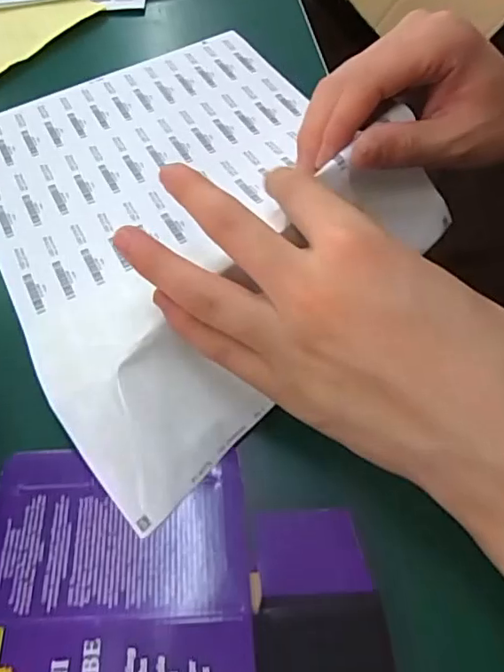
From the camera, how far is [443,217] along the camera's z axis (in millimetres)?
286

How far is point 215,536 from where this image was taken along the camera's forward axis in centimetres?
21.5

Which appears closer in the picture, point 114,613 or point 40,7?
point 114,613

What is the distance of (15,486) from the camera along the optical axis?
0.22 metres

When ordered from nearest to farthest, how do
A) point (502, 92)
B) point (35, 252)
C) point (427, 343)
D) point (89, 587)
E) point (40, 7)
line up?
point (427, 343) → point (89, 587) → point (502, 92) → point (35, 252) → point (40, 7)

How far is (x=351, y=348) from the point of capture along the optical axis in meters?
0.19

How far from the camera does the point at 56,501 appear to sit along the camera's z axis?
0.713ft

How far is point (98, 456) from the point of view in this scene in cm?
21.8

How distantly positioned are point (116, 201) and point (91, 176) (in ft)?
0.09

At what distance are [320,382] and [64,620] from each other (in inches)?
4.65

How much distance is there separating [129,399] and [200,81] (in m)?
0.23

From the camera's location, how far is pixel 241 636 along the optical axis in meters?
0.20

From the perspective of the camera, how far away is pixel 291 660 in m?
0.20

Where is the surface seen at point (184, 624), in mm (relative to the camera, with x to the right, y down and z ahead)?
(-24, 93, 201)

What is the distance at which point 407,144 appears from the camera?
0.25m

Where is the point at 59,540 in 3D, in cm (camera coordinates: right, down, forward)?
(-7.2, 7.3, 21.1)

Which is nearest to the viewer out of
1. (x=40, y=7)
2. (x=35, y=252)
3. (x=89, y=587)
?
(x=89, y=587)

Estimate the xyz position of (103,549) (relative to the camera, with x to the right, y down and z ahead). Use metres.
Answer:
(-0.055, 0.075, 0.211)

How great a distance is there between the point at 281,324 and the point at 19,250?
6.33 inches

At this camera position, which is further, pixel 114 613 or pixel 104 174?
pixel 104 174

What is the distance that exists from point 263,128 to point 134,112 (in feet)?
0.28

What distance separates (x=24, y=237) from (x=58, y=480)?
0.13 meters

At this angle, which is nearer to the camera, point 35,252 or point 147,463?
point 147,463
